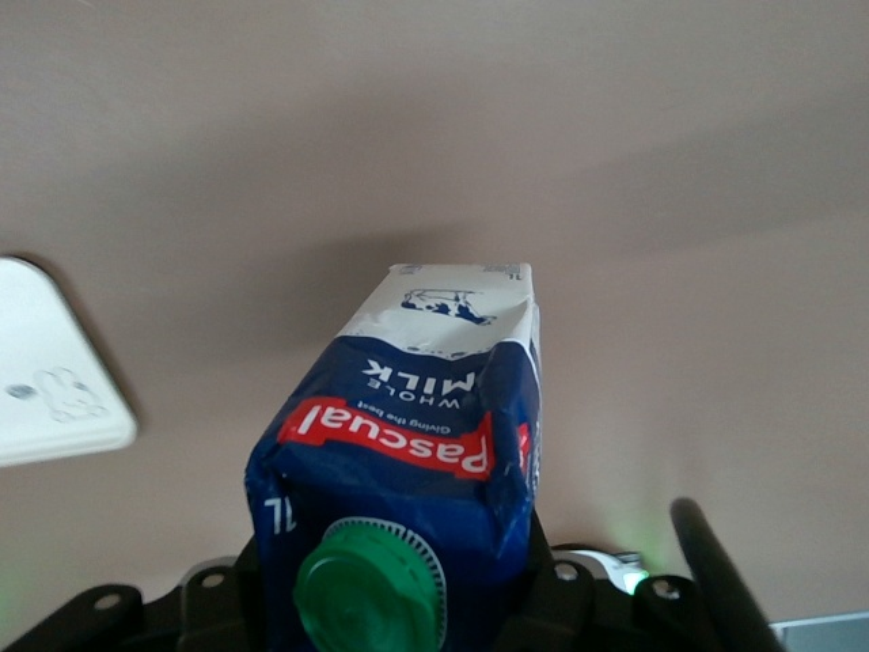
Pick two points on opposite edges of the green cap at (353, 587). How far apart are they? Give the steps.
Physical span ≈ 2.8 cm
Opposite edges: (295, 587), (436, 587)
Apparent span = 436 − 295 = 141 px
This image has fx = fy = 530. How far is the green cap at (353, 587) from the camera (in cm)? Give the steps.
Depth = focal length × physical span ÷ apparent span = 530 × 2.8 ÷ 141 = 10.5 cm
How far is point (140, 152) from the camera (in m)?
0.41
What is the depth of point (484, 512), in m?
0.10
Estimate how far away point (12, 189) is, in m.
0.43
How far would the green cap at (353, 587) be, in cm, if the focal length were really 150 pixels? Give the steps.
Depth = focal length × physical span ÷ apparent span = 150 × 2.8 ÷ 141 = 3.0 cm
